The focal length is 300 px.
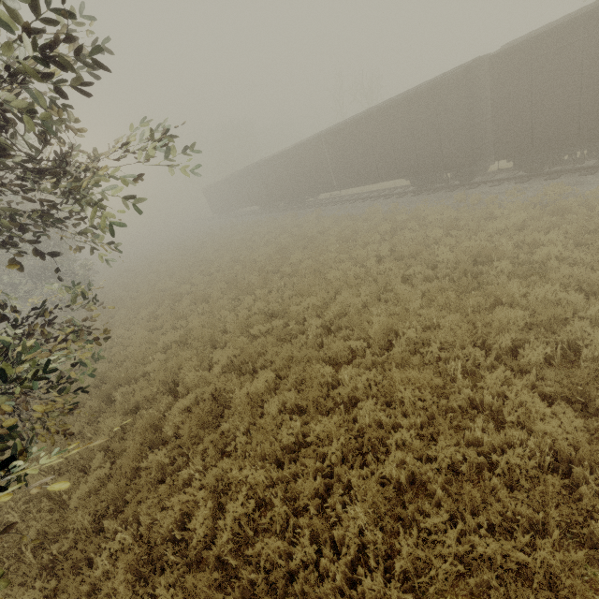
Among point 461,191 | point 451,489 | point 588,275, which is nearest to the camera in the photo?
point 451,489

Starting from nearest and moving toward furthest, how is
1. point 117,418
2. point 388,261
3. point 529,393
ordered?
1. point 529,393
2. point 117,418
3. point 388,261

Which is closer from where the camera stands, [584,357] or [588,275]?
[584,357]

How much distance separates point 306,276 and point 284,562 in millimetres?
8693

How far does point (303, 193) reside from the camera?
23938 millimetres

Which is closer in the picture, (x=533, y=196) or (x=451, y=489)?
(x=451, y=489)

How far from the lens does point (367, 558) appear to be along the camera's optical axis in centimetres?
374

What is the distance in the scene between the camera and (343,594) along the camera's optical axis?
11.5ft

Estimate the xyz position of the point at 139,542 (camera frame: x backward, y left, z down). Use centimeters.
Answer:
(-437, 233, 354)

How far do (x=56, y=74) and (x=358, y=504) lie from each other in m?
5.83

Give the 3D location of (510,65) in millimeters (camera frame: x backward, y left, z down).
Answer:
(-10586, -7460, -8254)

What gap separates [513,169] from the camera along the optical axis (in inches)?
555

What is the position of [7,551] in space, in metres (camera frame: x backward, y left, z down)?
(-5.00, 4.87, 4.21)

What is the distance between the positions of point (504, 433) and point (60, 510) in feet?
26.2

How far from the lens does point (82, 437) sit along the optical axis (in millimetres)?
7777

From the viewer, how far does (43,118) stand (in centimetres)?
317

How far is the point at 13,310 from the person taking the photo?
5082 mm

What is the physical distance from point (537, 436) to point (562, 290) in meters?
3.43

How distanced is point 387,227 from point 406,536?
12183 mm

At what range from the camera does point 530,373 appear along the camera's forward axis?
500 cm

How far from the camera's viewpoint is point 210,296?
48.4ft

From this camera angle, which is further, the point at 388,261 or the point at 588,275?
the point at 388,261

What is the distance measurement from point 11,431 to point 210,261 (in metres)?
18.0
